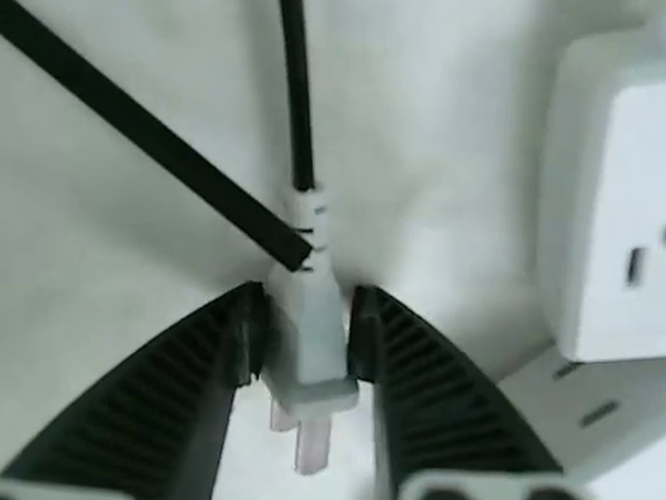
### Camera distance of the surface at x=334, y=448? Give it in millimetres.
Approximately 163 mm.

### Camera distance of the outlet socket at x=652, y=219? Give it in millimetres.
Approximately 96 mm.

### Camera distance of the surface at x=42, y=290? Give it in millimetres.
Approximately 132 mm.

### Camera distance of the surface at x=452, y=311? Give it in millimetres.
Approximately 136 mm.

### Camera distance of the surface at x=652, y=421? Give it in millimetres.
Approximately 118 mm.

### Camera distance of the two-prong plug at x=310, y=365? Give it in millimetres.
Approximately 122 mm.

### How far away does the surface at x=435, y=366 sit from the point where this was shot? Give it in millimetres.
The depth is 105 mm.

